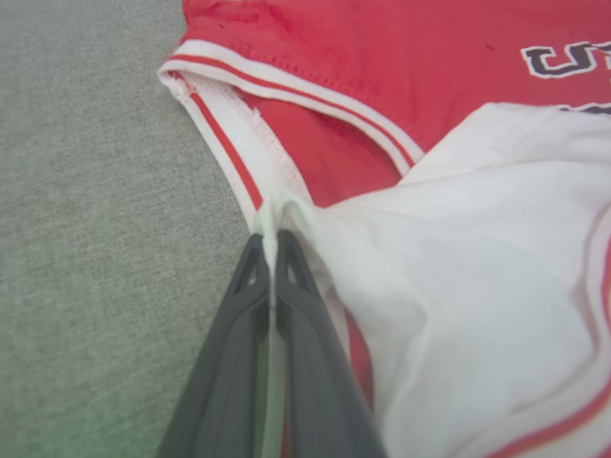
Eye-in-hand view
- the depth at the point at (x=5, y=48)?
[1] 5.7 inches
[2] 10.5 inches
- [1] 5.7 inches
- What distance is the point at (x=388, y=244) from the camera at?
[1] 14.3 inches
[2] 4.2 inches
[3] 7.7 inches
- [2] 4.2 inches
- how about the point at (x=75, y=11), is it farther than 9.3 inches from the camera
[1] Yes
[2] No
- [2] No
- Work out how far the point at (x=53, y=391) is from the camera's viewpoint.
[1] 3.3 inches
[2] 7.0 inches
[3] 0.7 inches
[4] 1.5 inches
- [1] 3.3 inches
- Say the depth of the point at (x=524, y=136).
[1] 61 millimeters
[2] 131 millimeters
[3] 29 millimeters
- [2] 131 millimeters
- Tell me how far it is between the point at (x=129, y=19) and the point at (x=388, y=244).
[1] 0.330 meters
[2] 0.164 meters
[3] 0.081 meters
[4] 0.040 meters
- [2] 0.164 meters
